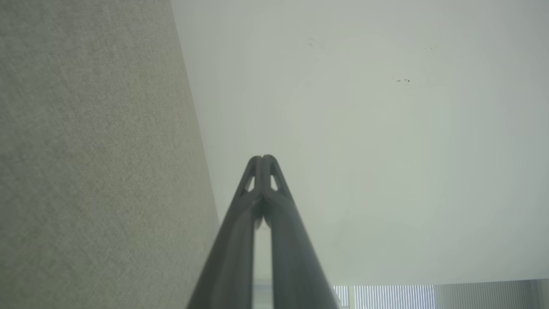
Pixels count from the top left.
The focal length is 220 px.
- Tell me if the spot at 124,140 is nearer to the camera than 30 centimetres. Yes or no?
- yes
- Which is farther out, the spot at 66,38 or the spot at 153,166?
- the spot at 153,166
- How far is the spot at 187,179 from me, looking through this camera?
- 35.4 centimetres
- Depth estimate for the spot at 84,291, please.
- 16.0 centimetres
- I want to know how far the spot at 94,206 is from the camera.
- 16.8 centimetres
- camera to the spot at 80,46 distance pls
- 15.1 centimetres
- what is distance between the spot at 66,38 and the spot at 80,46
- 1.2 centimetres
